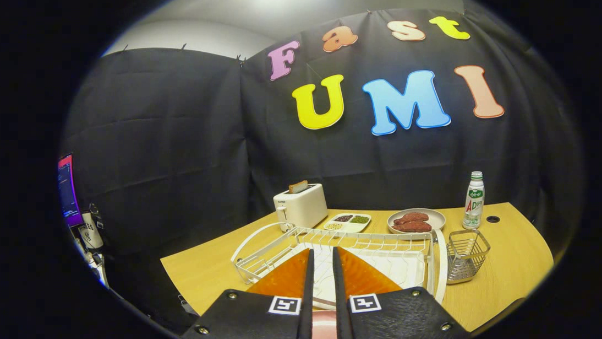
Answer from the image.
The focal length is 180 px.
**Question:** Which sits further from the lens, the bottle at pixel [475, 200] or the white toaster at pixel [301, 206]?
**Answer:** white toaster

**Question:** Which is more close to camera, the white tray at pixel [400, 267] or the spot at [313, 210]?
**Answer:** white tray at pixel [400, 267]

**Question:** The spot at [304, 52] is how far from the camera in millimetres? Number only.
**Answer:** 889

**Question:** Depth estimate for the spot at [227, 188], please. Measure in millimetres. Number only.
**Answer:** 1015

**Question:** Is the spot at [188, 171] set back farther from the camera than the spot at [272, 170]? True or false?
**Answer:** False.

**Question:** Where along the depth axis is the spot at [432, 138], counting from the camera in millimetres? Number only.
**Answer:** 590

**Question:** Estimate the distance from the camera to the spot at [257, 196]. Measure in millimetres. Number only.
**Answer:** 1150

